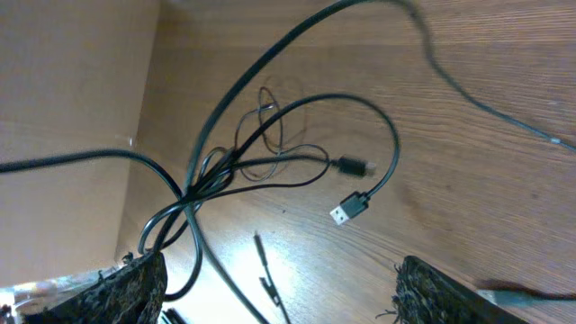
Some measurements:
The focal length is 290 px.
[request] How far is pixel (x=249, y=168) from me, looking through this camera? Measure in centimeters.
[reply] 52.3cm.
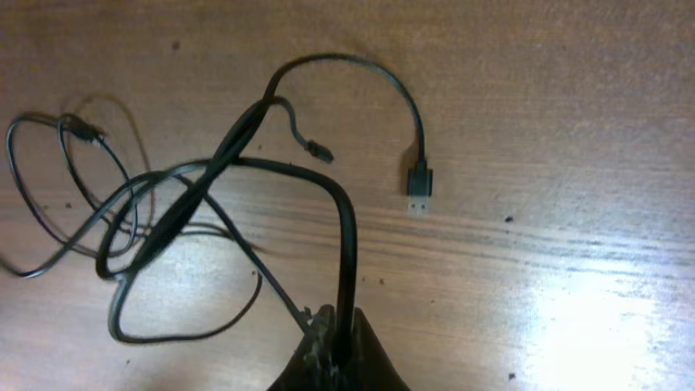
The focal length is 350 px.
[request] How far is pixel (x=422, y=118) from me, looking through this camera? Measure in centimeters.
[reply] 21.3cm.
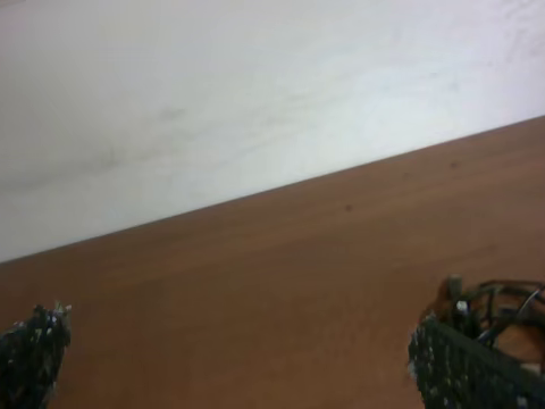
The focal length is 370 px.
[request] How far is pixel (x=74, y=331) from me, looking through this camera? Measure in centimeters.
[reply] 44.5cm.
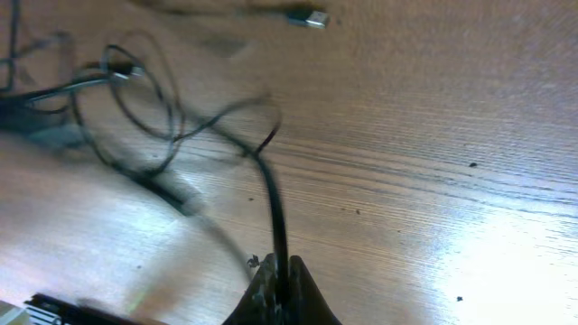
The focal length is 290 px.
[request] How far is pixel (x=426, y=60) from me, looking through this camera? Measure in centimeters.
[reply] 20.9cm.
